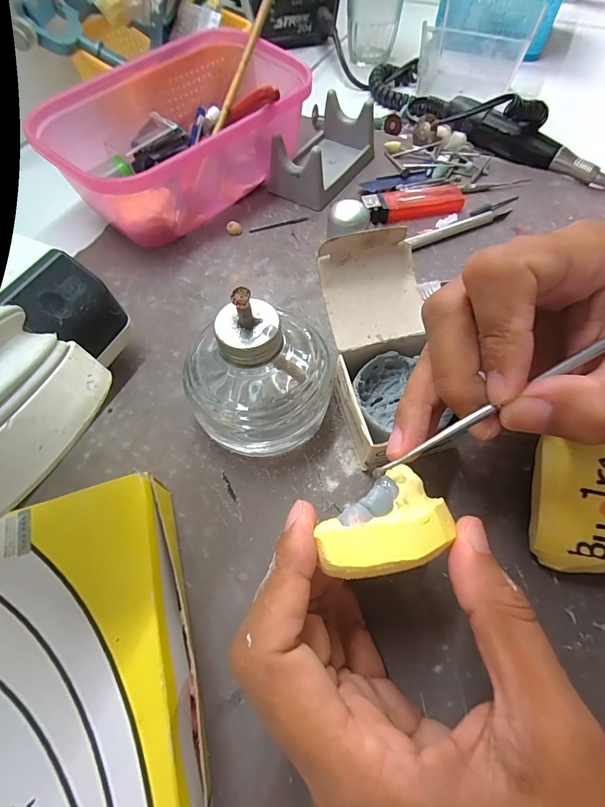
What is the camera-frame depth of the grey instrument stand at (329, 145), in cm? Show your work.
Edge pixels: (276, 195), (371, 100)
Actual span parallel to the image plane ≈ 11.2 cm
Span in the image = √((371 − 276)² + (195 − 100)²) = 134 px
Focal length ≈ 370 px
Depth = focal length × actual span ÷ span in the image = 370 × 11.2 ÷ 134 = 30.9 cm
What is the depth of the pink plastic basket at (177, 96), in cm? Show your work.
Edge pixels: (74, 189), (310, 71)
Actual span parallel to the image plane ≈ 20.7 cm
Span in the image = √((310 − 74)² + (189 − 71)²) = 264 px
Depth = focal length × actual span ÷ span in the image = 370 × 20.7 ÷ 264 = 29.0 cm
